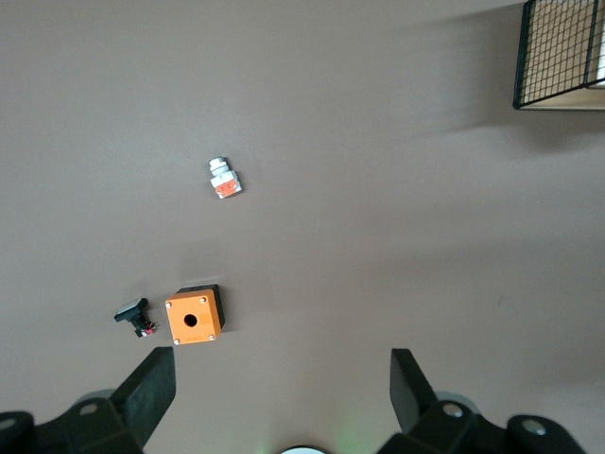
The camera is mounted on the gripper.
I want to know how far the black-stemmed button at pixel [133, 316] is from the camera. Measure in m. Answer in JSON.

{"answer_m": 0.63}

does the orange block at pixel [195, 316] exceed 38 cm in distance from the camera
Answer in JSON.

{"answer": true}

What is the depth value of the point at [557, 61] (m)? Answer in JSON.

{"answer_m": 0.50}

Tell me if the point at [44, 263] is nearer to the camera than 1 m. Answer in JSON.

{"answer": true}

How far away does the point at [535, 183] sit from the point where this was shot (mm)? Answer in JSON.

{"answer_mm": 601}

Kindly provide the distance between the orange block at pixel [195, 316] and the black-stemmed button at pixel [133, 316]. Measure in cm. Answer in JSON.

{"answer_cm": 12}

